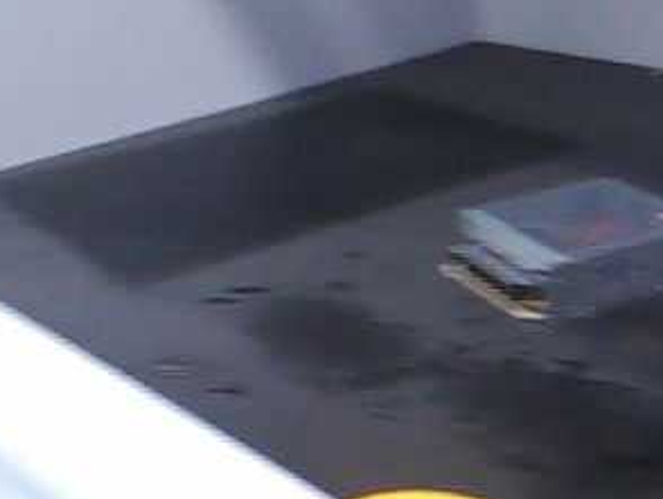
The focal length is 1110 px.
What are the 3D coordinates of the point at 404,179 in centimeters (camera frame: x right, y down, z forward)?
(5.6, -5.3, 85.6)

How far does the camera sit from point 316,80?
1.144 metres

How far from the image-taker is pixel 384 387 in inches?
22.01

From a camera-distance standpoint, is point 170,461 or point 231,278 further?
point 231,278

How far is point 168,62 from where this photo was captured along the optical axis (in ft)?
3.370

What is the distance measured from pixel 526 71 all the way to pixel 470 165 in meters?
0.302

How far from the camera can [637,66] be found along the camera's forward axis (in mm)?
1124

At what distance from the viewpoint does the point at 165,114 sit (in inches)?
40.72

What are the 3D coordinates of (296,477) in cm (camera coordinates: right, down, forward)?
(-1.5, 10.1, 49.2)

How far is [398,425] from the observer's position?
1.721 feet

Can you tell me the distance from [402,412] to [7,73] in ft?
1.774

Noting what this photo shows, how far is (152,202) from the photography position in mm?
844

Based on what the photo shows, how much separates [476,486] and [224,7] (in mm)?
685

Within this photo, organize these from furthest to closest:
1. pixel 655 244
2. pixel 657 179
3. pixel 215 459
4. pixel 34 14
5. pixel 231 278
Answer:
pixel 34 14
pixel 657 179
pixel 231 278
pixel 655 244
pixel 215 459

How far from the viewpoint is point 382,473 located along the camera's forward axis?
49.0 cm

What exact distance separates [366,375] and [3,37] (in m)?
0.505

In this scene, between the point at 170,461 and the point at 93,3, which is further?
the point at 93,3

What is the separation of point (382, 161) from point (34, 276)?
0.301m

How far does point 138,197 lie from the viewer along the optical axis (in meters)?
0.851

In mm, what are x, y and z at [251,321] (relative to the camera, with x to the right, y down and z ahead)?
(-45, 41, 640)

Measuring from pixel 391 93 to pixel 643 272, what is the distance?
50.8 cm

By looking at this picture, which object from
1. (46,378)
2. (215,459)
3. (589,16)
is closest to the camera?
(215,459)

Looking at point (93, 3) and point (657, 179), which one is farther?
point (93, 3)
